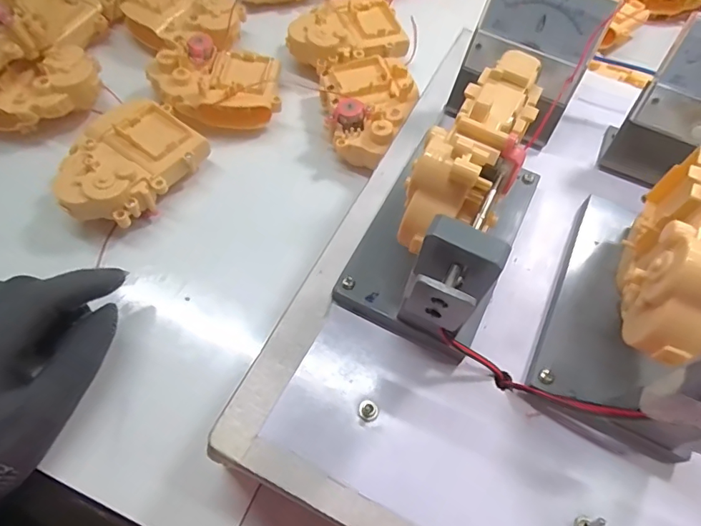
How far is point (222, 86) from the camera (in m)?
0.34
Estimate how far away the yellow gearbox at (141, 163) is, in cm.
32.5
